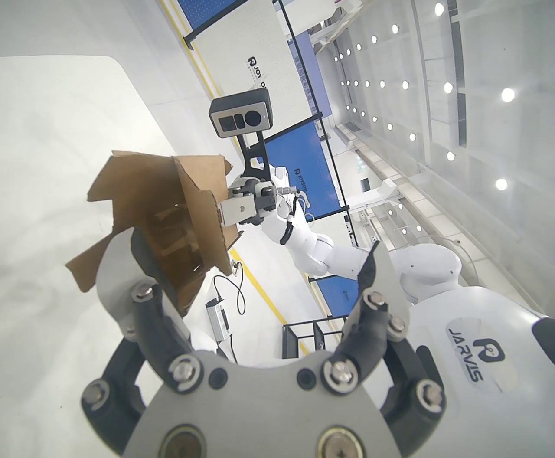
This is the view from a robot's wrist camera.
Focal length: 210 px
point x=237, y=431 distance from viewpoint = 5 cm
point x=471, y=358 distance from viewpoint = 24 cm
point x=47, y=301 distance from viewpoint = 26 cm
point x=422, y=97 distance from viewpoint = 423 cm
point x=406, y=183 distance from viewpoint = 554 cm
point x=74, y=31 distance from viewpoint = 101 cm
